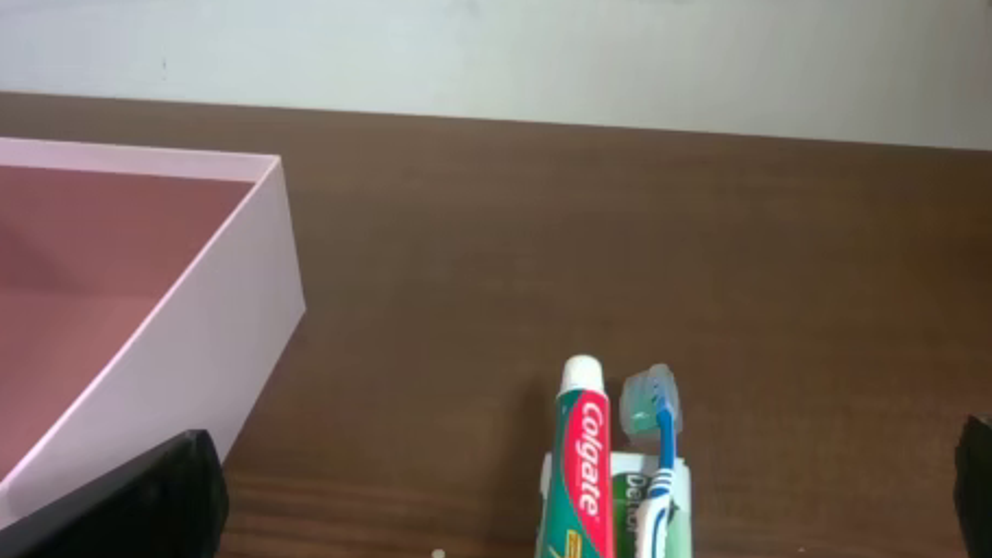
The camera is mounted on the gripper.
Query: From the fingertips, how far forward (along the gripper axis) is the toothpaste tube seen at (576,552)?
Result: approx. 8.2 cm
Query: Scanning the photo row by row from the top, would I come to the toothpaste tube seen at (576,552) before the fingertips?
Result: no
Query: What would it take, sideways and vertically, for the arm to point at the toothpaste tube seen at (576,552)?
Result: right 0.4 cm; down 11.5 cm
